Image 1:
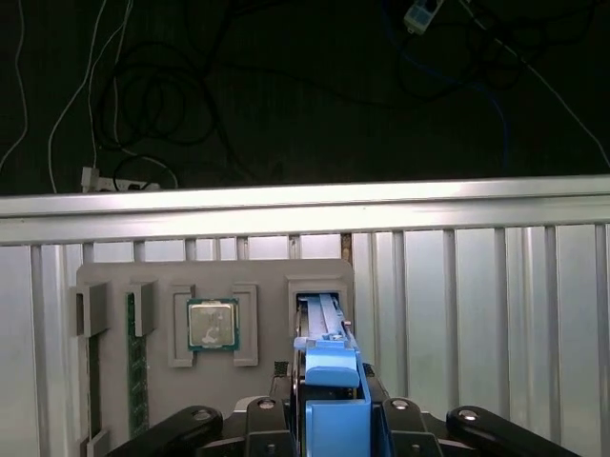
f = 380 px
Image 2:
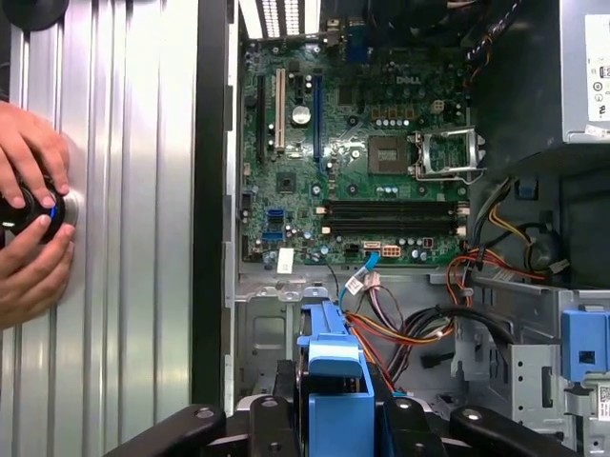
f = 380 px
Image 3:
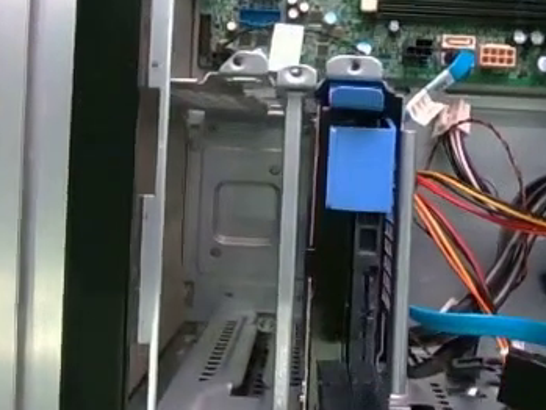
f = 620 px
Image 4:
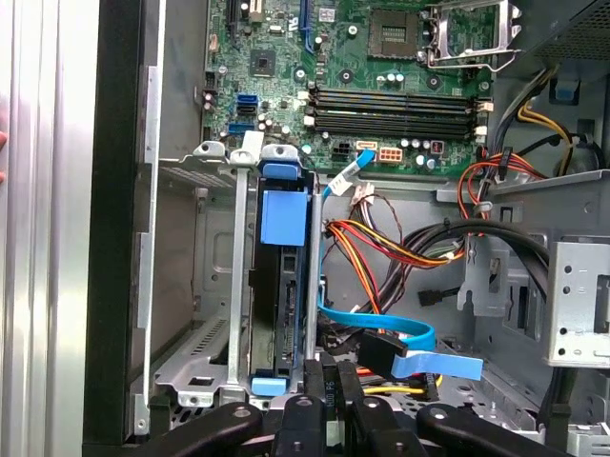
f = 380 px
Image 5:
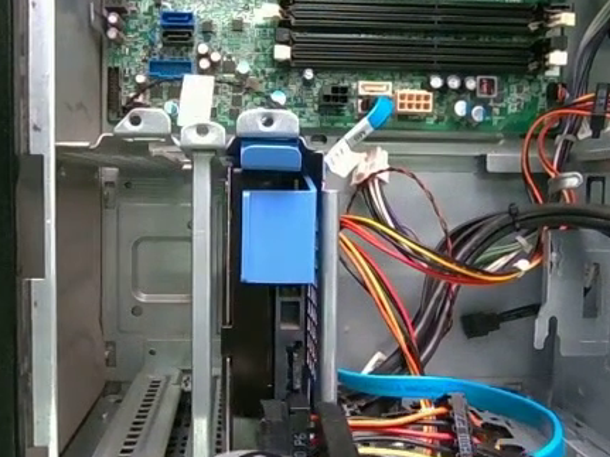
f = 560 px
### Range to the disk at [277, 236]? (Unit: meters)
0.156

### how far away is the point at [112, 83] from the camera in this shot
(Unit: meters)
0.279

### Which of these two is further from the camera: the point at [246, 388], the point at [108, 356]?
point at [108, 356]

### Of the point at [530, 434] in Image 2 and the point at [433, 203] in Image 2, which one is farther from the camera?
point at [433, 203] in Image 2

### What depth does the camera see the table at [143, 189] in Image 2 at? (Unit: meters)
0.430

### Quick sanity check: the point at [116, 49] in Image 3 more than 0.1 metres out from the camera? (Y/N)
Y

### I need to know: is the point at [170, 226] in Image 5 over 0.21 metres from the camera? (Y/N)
Y

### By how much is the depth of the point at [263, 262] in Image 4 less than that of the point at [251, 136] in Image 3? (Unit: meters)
0.160

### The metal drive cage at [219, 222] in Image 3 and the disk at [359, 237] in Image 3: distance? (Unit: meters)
0.165

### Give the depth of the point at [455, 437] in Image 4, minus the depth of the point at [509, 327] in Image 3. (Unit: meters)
-0.132

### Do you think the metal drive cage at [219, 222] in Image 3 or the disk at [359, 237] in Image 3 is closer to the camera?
disk

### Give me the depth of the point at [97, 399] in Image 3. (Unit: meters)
0.187

